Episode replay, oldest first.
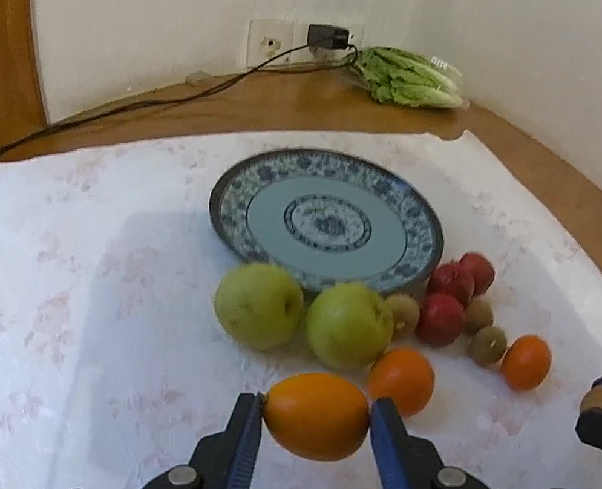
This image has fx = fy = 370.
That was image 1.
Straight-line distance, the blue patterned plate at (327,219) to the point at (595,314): 26 centimeters.
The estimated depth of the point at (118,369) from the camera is 17 centimeters.
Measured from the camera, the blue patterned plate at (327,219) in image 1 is 28 centimeters away.
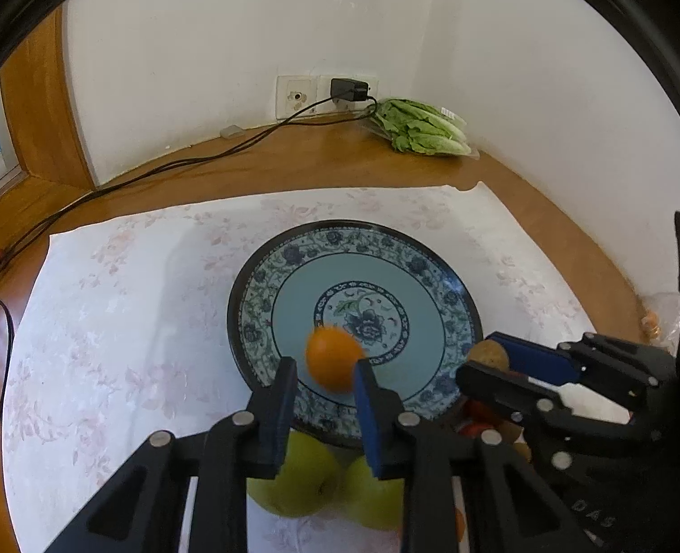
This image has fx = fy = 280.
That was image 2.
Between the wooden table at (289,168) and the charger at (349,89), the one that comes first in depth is the wooden table.
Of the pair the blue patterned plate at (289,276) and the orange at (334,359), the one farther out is the blue patterned plate.
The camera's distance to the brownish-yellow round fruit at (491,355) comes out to 12 centimeters.
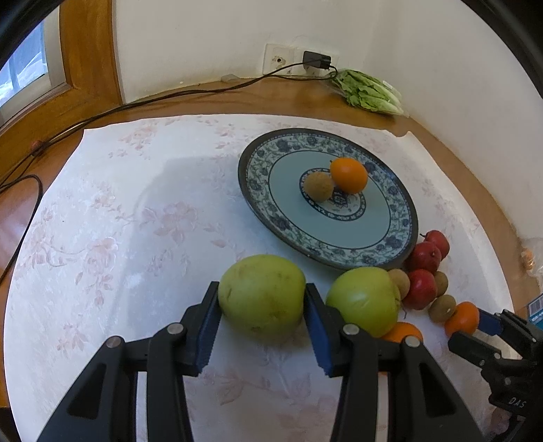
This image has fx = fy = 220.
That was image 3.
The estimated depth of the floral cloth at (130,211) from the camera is 14 centimeters.
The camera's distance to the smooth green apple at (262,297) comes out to 9 centimeters.
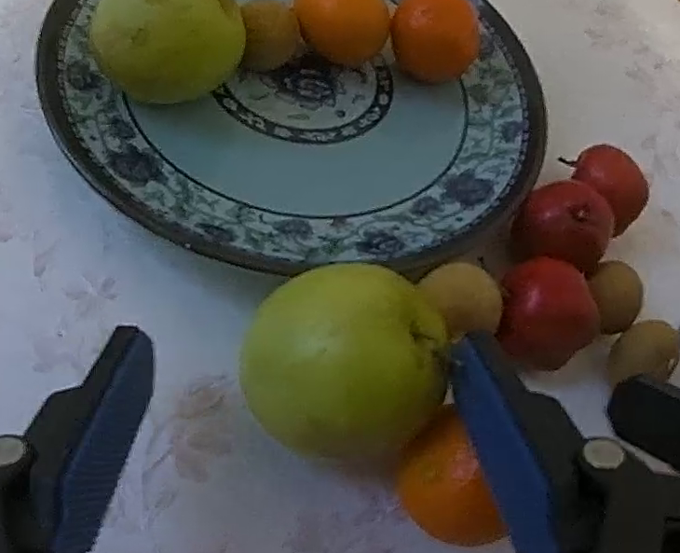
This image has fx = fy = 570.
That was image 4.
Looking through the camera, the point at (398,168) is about 18 centimeters away.
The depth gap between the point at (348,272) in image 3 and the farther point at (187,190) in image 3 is 6 centimeters.
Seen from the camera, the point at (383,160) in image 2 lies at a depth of 38 centimeters.
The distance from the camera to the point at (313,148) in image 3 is 23 centimeters.
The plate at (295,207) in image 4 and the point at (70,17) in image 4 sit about 10 centimeters from each other.
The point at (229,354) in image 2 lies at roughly 16 centimeters from the camera.
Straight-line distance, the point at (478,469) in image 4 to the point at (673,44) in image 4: 28 centimeters.
